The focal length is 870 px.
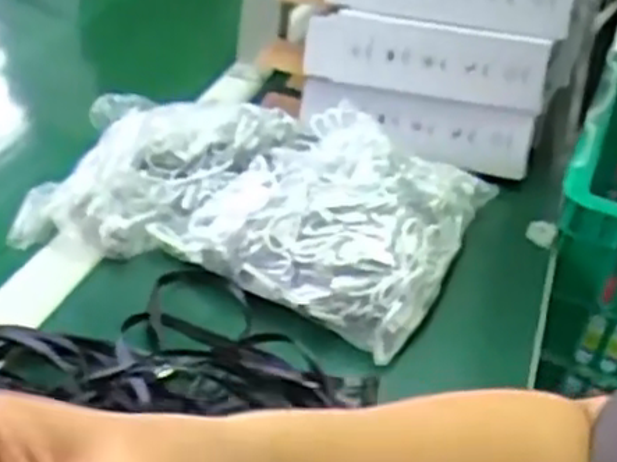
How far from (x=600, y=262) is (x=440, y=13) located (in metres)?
0.230

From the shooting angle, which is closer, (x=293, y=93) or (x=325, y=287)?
(x=325, y=287)

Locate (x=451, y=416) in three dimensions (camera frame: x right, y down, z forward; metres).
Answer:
(0.059, 0.077, 0.370)

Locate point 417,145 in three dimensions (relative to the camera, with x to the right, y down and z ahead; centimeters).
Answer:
(9.2, -7.3, 74.7)

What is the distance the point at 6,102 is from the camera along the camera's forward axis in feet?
4.987

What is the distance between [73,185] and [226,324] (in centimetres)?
14.8

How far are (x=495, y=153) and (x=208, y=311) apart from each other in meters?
0.295

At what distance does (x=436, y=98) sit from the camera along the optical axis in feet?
2.384

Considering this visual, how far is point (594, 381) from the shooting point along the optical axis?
28.73 inches

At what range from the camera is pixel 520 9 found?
2.236 ft

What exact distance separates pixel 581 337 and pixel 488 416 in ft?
1.180

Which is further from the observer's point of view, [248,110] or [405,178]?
[248,110]

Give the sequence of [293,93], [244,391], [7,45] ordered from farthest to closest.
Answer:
[7,45] > [293,93] > [244,391]

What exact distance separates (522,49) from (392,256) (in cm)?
23.4

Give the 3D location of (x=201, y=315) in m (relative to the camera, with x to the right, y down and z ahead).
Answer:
(-0.070, 0.055, 0.567)

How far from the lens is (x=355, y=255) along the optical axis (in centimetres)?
56.4

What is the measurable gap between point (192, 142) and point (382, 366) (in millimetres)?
236

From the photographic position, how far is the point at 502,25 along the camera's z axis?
69.1 cm

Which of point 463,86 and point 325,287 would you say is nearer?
point 325,287

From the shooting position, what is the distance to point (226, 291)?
23.18 inches

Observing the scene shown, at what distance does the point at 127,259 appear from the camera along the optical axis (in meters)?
0.607

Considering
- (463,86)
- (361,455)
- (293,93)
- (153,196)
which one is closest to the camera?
(361,455)

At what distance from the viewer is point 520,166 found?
0.736m
